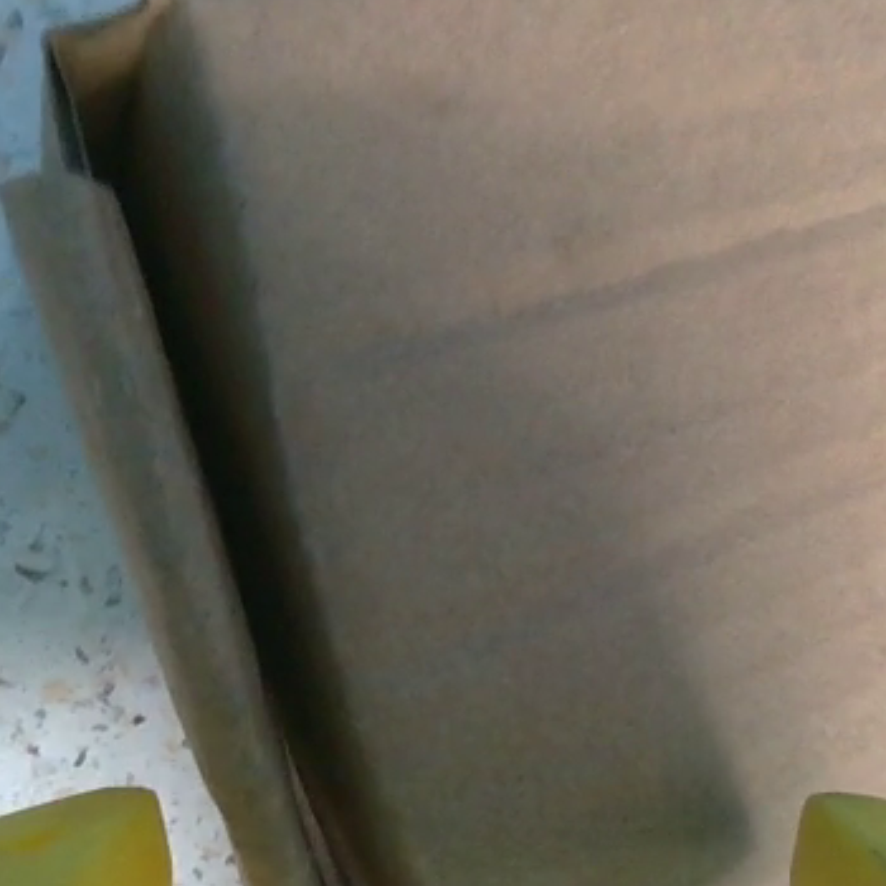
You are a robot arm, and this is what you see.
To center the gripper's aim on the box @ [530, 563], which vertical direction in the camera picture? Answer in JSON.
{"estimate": "up"}

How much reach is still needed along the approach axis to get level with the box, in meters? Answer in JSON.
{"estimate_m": 0.011}

